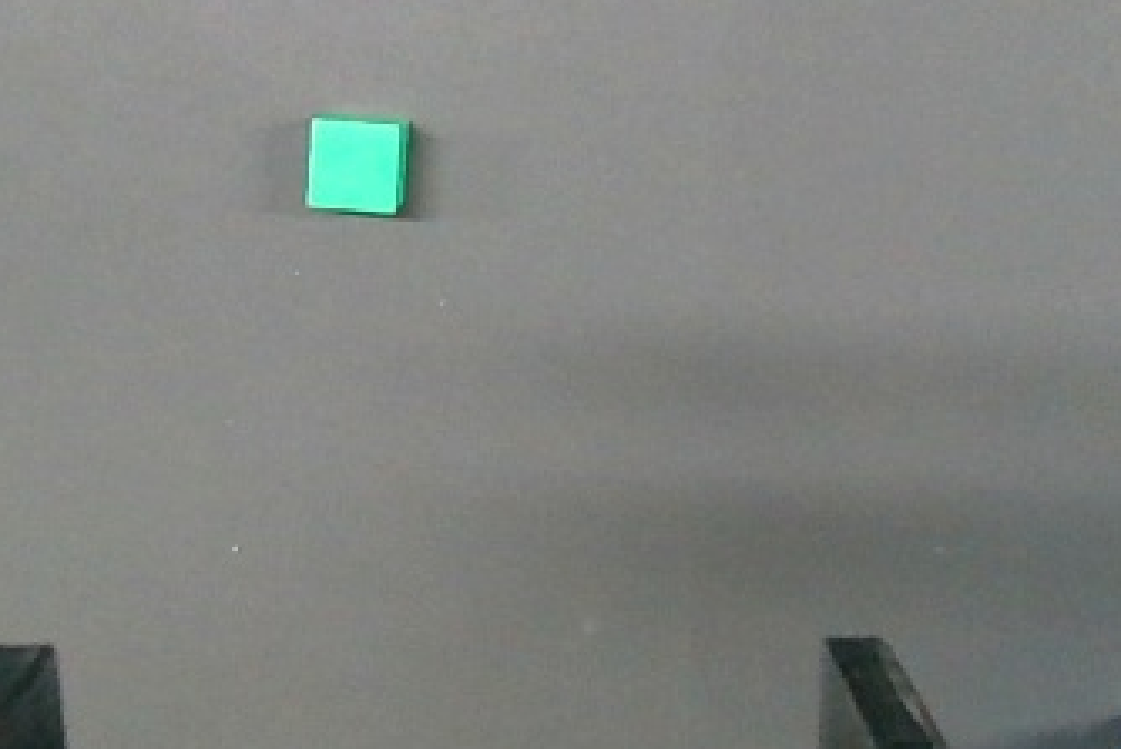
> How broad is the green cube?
1.5 inches
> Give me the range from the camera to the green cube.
20.8 inches
